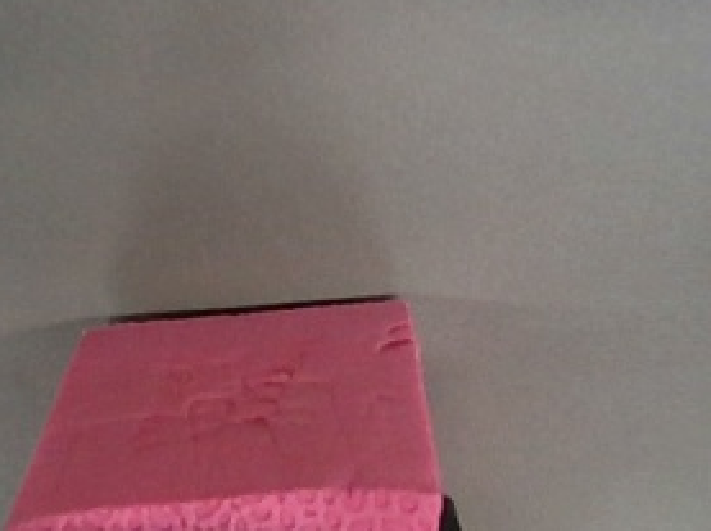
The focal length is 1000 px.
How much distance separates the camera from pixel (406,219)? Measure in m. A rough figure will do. 0.18m
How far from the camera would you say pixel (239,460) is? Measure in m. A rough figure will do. 0.14m
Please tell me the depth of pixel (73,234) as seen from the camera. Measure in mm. 181mm
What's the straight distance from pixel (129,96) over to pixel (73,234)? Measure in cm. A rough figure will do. 3cm
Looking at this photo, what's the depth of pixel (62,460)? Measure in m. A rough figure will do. 0.14m
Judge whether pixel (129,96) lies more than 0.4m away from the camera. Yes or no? No
